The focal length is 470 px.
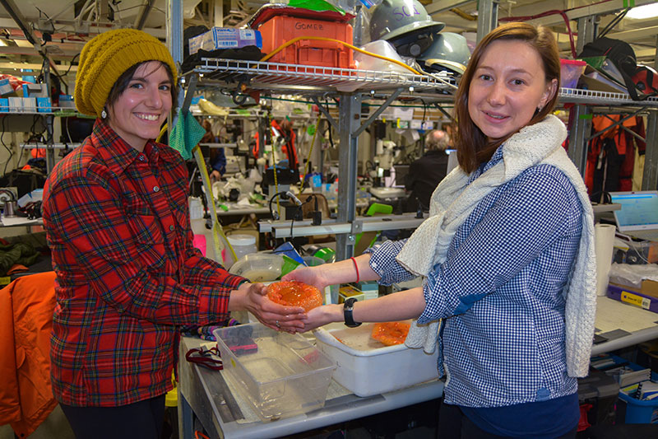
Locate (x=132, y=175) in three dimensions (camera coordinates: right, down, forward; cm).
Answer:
(-66, -15, 158)

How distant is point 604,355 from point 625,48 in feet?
6.85

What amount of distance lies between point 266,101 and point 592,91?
3.76 meters

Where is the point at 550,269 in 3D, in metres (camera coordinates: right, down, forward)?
(0.62, 0.14, 1.33)

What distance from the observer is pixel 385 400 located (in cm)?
176

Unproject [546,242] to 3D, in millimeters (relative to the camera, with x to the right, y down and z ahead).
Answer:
(586, 62, 1273)

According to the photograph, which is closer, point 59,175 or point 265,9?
point 59,175

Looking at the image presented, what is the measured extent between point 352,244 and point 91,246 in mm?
1592

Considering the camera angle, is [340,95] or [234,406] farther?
[340,95]

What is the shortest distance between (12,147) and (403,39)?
7.27m

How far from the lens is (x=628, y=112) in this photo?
13.0 ft

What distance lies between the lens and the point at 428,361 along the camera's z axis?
6.05 feet

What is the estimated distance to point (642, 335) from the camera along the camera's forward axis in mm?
2348

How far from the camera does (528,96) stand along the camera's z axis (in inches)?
55.1

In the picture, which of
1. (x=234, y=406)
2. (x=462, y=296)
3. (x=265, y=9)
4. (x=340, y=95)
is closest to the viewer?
(x=462, y=296)

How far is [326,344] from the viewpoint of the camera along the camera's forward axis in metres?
1.81

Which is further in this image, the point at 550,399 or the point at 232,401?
the point at 232,401

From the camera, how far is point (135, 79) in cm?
157

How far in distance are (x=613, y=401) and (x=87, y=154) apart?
2.73 m

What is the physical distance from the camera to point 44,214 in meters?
1.46

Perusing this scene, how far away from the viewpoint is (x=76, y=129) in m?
4.90

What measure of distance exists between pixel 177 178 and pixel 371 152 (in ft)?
24.2

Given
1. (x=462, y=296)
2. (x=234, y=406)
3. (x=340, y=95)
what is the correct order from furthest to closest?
(x=340, y=95)
(x=234, y=406)
(x=462, y=296)
